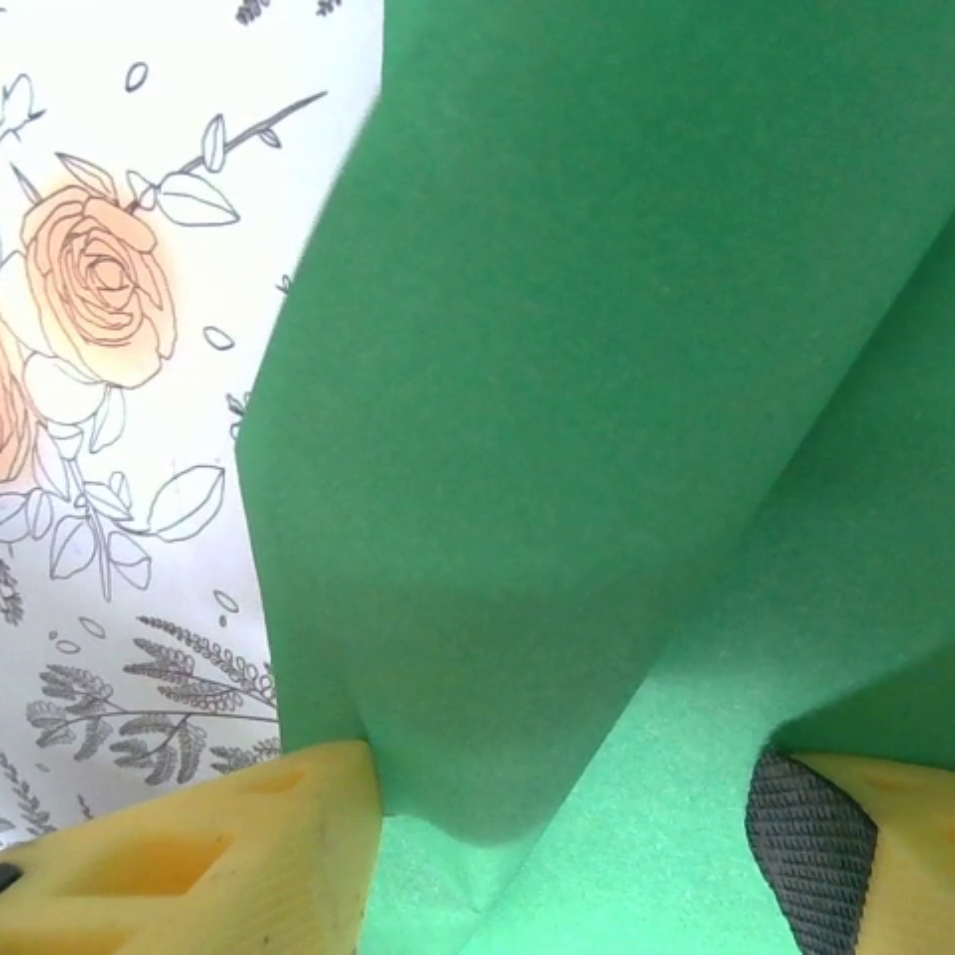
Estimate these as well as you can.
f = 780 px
Aligning with the paper at (140, 154). Lateral correction? Vertical correction? Use cm. Answer in a sentence.
Translate 5.3 centimeters left and 6.8 centimeters up.
Checking: how far is the paper at (140, 154) from my camera right now? Use cm. Tell me briefly.
Maybe 9.1 centimeters.
